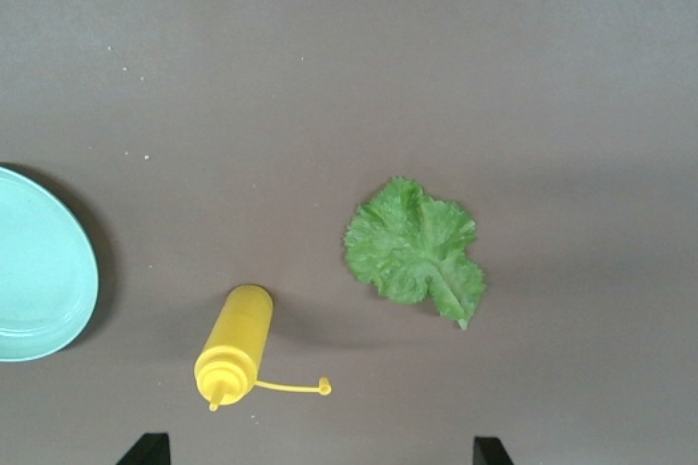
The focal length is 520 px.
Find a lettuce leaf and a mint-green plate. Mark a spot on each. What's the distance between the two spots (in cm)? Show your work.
Lettuce leaf: at (414, 255), depth ≈ 49.7 cm
Mint-green plate: at (5, 263), depth ≈ 49.8 cm
Difference across the image ≈ 39.8 cm
Depth difference = 49.8 - 49.7 = 0.1 cm
Distance = sqrt(difference across the image^2 + depth difference^2) = sqrt(39.8^2 + 0.1^2) = 39.8 cm
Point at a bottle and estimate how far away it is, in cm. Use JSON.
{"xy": [235, 343], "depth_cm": 39.8}
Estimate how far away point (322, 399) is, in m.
0.57
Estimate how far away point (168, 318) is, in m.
0.53
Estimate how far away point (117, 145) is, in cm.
46.8
